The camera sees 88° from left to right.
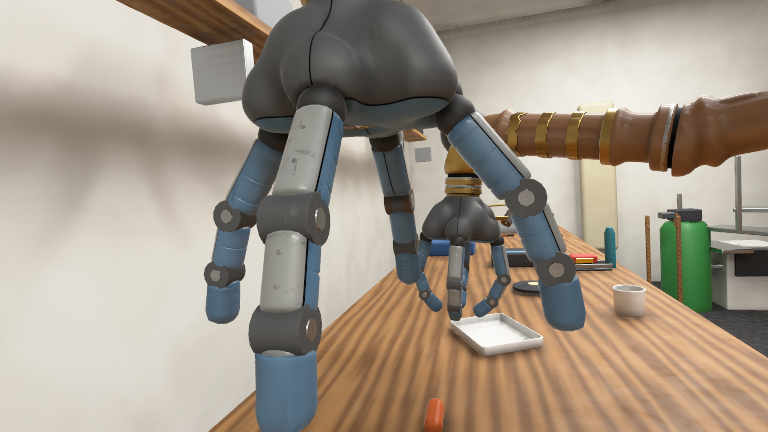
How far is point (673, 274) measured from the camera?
3.459 meters

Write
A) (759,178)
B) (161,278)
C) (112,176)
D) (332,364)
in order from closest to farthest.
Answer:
(332,364)
(112,176)
(161,278)
(759,178)

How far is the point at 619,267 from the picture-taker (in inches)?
58.23

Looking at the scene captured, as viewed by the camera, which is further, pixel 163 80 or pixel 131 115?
pixel 163 80

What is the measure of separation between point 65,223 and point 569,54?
4.898 metres

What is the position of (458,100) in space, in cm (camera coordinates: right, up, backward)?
(4.1, 6.4, -21.9)

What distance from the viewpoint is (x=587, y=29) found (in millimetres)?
4424

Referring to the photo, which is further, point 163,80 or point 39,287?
point 163,80

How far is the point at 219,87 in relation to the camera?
3.310 ft

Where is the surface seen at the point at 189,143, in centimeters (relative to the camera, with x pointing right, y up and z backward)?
(-66.5, 24.8, -136.4)

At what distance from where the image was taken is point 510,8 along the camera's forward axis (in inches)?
171.31

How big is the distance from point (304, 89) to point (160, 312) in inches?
49.52

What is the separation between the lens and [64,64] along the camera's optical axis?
0.973m

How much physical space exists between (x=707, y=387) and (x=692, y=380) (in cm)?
2.5

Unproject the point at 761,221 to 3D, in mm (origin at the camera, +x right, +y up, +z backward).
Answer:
(3925, -57, -4149)

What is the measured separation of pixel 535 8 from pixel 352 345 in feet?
15.342

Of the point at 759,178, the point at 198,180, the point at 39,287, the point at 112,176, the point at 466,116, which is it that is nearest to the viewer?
the point at 466,116

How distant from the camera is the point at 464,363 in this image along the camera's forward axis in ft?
2.545

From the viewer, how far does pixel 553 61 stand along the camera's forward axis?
453.8cm

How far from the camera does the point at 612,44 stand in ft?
14.345

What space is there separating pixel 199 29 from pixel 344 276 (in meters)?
1.920

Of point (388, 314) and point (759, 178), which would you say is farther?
point (759, 178)

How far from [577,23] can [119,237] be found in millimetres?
4938
